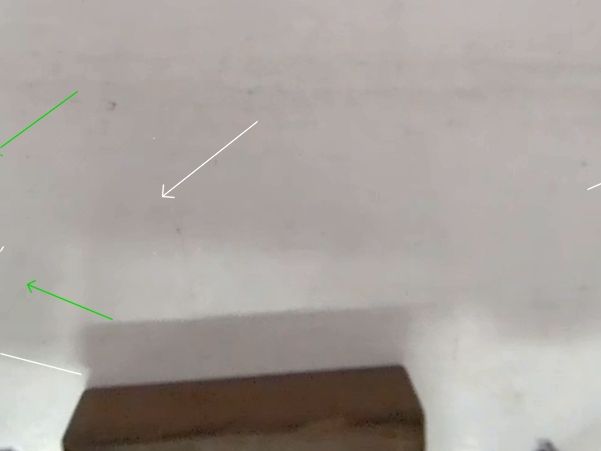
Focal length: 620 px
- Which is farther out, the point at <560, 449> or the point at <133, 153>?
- the point at <560, 449>
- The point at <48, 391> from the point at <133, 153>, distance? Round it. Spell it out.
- five centimetres
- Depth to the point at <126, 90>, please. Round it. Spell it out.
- ten centimetres
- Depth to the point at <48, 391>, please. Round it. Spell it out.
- twelve centimetres
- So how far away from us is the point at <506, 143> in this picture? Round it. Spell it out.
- eleven centimetres
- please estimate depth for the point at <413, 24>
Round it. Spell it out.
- ten centimetres
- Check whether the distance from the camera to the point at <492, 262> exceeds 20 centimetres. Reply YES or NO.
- NO
